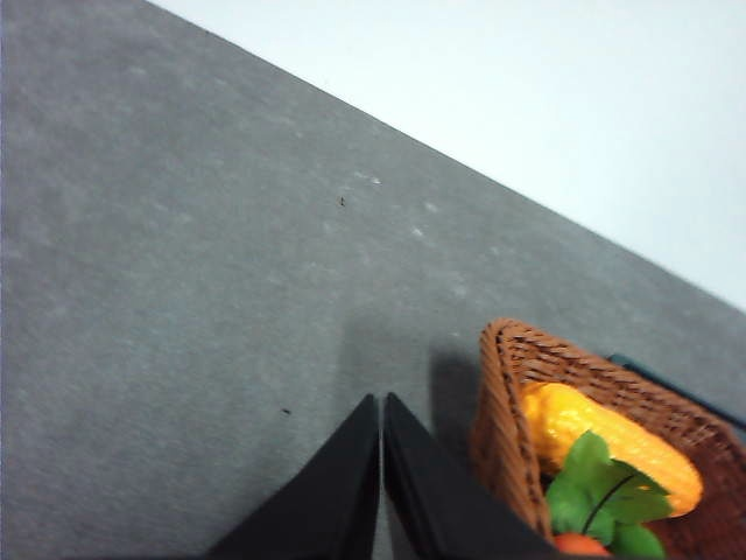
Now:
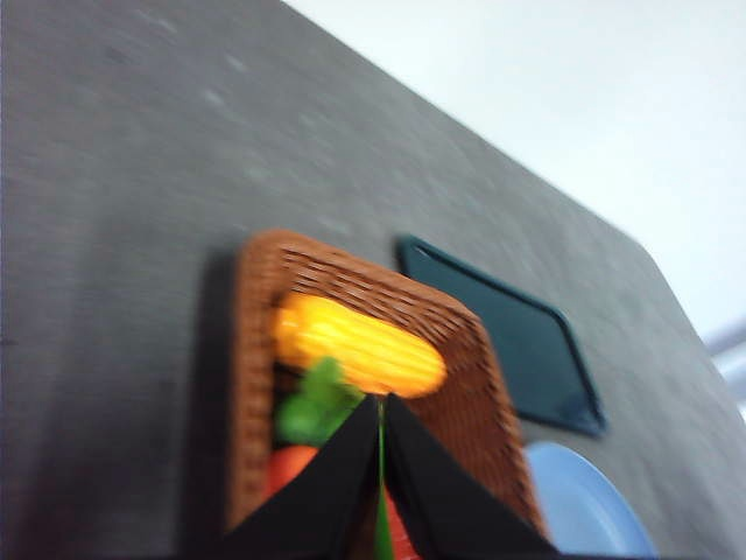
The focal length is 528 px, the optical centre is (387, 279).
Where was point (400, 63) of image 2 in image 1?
[571, 205]
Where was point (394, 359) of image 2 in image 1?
[648, 460]
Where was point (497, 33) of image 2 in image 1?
[670, 167]
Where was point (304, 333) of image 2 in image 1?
[550, 418]
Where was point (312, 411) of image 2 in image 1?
[580, 498]
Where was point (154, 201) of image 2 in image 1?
[384, 308]
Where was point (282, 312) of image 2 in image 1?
[523, 397]
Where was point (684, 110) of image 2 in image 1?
out of view
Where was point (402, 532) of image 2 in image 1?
on the gripper
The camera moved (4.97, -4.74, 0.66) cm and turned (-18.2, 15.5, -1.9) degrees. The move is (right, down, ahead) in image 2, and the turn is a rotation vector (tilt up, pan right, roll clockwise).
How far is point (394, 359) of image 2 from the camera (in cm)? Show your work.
Match in image 1: (648, 460)
Lens distortion: small
Without the rotation = (648, 460) rotated by (18.2, -15.5, 1.9) degrees = (476, 283)
Disparity in x = 476 - 394 = 82 px
Pixels from centre = 476 - 387 = 89 px
Depth = (focal length * move right - pixels from centre * move ahead) / disparity = (528 * 4.97 - 89 * 0.66) / 82 = (2624.16 - 58.74) / 82 = 2565.42 / 82 = 31.3 cm
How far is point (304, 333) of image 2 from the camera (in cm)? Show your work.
Match in image 1: (550, 418)
Lens distortion: small
Without the rotation = (550, 418) rotated by (18.2, -15.5, 1.9) degrees = (397, 247)
Disparity in x = 397 - 304 = 93 px
Pixels from centre = 397 - 387 = 10 px
Depth = (focal length * move right - pixels from centre * move ahead) / disparity = (528 * 4.97 - 10 * 0.66) / 93 = (2624.16 - 6.6) / 93 = 2617.56 / 93 = 28.1 cm
